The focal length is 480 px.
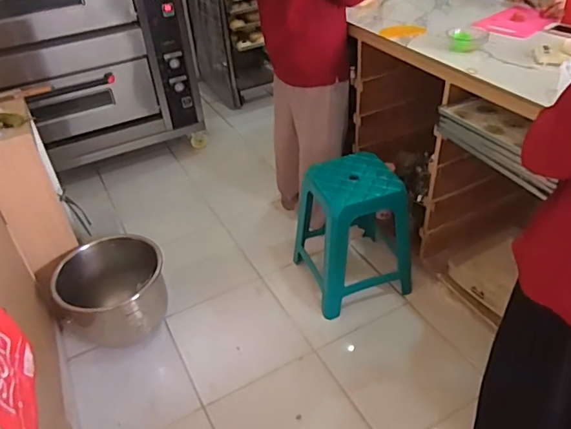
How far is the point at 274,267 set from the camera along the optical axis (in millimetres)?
1896

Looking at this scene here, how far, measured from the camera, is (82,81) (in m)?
2.05

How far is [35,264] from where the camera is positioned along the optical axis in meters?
1.56

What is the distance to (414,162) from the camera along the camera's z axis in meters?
1.96

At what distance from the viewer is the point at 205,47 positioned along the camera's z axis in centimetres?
275.0

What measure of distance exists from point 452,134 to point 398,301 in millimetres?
644

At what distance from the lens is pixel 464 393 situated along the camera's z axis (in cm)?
146.7

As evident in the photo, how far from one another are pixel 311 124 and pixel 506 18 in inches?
29.09

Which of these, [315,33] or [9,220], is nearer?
[9,220]

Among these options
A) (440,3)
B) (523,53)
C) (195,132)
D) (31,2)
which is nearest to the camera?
(523,53)

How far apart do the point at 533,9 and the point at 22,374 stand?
1.79m

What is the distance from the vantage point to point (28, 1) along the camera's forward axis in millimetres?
1961

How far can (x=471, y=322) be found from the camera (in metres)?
1.65

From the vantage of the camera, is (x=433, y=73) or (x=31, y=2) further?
(x=31, y=2)

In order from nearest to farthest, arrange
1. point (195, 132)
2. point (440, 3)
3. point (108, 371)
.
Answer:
point (108, 371) → point (440, 3) → point (195, 132)

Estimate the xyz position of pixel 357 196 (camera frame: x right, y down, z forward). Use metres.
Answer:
(0.225, -0.055, 1.509)

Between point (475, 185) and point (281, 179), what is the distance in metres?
0.82

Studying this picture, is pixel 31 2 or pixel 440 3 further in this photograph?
pixel 31 2

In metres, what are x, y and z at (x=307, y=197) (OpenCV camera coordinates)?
(0.078, -0.060, 1.697)

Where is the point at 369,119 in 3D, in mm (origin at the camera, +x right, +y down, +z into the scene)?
(328, -368, 1882)

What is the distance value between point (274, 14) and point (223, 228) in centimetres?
89.9

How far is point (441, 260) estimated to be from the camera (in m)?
1.74

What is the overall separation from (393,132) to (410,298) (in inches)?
25.70
